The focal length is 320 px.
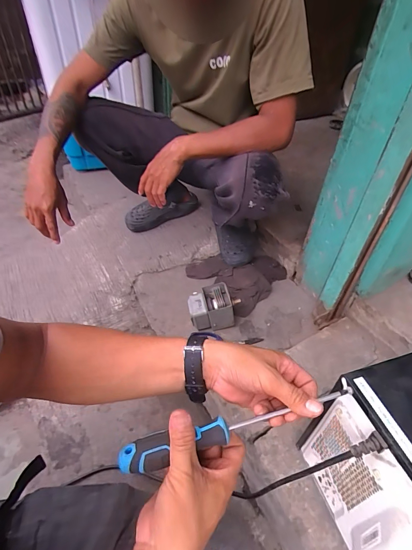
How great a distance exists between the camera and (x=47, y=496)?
18.57 inches

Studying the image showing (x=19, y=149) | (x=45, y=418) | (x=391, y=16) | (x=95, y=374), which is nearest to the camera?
(x=95, y=374)

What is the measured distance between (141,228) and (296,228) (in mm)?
485

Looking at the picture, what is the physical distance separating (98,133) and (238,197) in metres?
0.373

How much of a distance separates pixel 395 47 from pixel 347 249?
13.45 inches

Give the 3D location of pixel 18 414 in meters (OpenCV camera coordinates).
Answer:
(-0.489, 0.364, 0.825)

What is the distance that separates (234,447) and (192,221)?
31.28 inches

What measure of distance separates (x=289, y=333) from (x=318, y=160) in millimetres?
882

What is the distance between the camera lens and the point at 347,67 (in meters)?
1.597

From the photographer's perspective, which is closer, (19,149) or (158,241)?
(158,241)

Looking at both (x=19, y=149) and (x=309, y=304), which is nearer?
(x=309, y=304)

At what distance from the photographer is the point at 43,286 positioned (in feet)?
3.295

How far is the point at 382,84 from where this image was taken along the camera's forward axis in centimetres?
54.7

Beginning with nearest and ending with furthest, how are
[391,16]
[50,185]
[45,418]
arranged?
[391,16], [50,185], [45,418]

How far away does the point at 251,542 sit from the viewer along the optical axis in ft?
1.390

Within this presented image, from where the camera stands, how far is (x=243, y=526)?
43.4cm

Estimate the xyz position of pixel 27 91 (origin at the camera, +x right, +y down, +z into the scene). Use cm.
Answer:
(-123.1, -126.0, 217.9)

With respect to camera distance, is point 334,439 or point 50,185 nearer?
point 334,439

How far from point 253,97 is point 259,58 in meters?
0.064

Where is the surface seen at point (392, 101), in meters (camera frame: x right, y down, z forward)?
(0.322, -0.300, 0.548)

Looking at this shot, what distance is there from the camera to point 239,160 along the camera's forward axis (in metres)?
0.630

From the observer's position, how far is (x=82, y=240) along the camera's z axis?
1093 millimetres

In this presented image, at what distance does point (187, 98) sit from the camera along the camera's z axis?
0.797 metres
